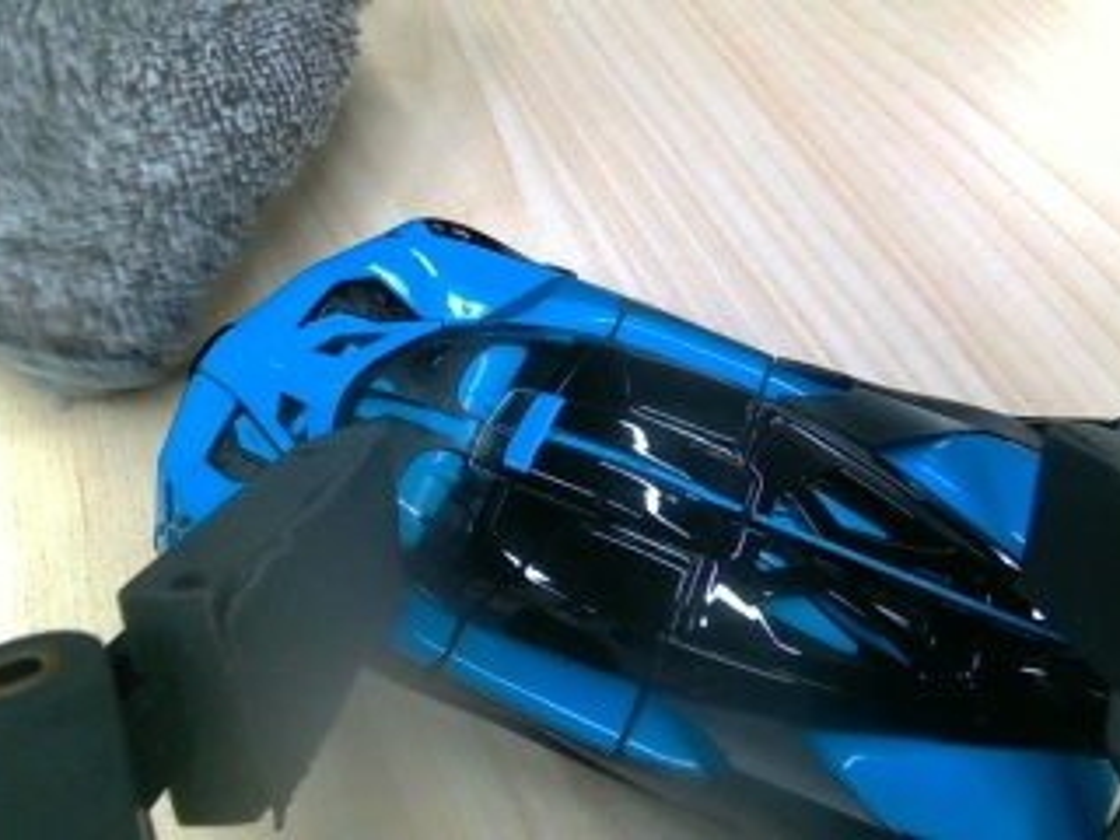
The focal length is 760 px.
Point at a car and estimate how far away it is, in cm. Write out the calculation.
Position in the image: (712, 526)
Endpoints: (190, 381), (1102, 687)
Apparent size = sqrt((1102 - 190)^2 + (687 - 381)^2) = 962 px
Real size: about 12.6 cm
Distance from the camera = focal length * real size / apparent size = 760 * 12.6 / 962 = 10.0 cm
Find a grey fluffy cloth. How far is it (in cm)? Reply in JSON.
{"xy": [113, 117], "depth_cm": 12.2}
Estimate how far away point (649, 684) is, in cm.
9.4
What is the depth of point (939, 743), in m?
0.09
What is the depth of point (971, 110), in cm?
18.1
